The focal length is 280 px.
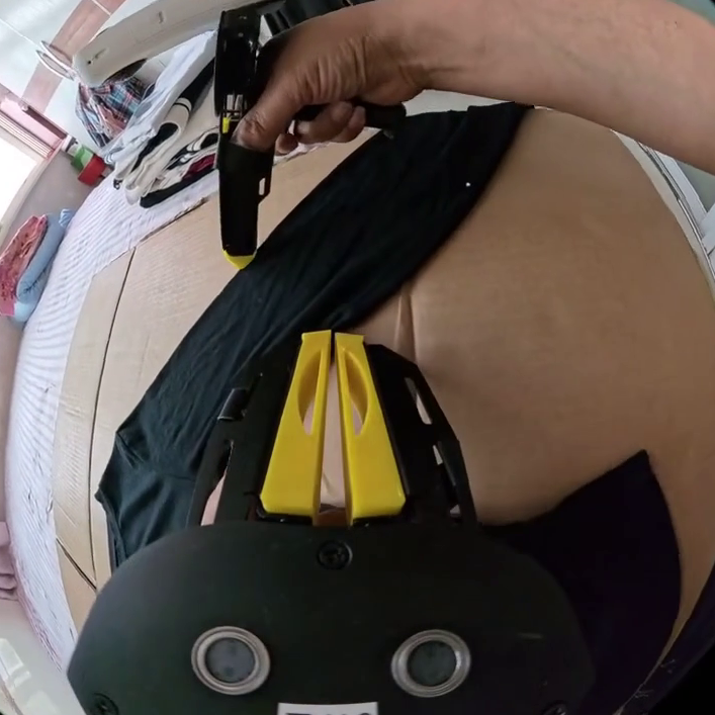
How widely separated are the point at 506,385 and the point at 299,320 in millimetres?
155

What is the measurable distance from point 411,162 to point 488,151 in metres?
0.07

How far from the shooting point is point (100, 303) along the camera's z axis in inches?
17.00

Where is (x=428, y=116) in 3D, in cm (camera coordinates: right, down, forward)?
(8.2, -24.5, 22.6)

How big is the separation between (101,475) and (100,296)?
385 mm

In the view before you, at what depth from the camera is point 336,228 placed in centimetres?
23.0

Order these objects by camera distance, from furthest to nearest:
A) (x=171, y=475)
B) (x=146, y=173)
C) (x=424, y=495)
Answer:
1. (x=146, y=173)
2. (x=171, y=475)
3. (x=424, y=495)

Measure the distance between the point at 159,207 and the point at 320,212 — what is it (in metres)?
0.49

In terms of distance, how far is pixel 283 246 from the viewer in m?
0.25

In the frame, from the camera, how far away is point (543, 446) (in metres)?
0.15

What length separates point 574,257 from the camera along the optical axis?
16.3 centimetres

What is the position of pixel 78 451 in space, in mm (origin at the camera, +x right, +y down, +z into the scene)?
(-510, 192, 349)

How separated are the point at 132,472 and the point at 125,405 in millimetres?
100

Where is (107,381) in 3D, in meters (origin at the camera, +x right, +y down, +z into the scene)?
(-0.399, 0.048, 0.346)

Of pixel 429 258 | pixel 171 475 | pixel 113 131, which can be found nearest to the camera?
pixel 429 258

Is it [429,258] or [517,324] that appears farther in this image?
[429,258]

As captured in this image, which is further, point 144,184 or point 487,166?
point 144,184

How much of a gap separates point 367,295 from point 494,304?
9.0 cm

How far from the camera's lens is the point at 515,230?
18.2cm

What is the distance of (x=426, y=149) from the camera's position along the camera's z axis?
21.8cm

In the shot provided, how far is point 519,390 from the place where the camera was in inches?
6.37

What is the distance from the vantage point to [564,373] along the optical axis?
15.4 centimetres

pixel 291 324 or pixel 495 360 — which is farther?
pixel 291 324
